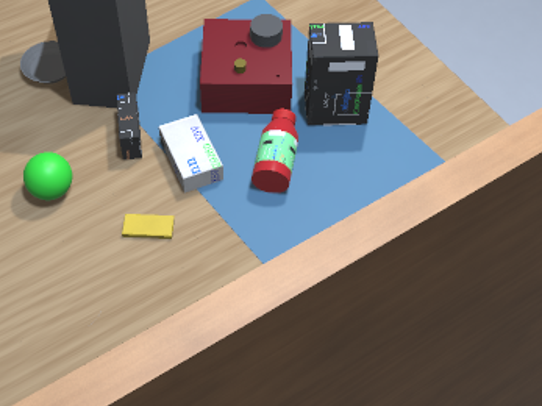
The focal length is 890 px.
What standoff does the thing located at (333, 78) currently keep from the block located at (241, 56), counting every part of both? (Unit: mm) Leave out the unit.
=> 18
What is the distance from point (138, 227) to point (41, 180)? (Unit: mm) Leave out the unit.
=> 123
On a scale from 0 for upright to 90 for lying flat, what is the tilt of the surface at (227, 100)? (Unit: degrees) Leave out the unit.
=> 0
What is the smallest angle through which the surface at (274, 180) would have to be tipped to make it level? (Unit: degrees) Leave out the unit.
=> 89
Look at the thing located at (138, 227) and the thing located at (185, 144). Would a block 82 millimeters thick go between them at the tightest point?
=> No.
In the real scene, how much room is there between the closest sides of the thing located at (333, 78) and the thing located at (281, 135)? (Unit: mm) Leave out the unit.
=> 16
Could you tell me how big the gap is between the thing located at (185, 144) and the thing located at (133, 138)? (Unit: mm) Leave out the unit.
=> 24
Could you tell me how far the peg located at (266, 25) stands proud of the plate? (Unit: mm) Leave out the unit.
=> 20
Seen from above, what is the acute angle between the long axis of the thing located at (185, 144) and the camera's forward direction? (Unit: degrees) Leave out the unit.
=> 26
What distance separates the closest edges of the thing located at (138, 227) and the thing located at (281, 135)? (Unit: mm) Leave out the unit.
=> 100
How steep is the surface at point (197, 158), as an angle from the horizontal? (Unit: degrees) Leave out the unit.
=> 0
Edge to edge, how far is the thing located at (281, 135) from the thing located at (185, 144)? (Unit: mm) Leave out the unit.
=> 36
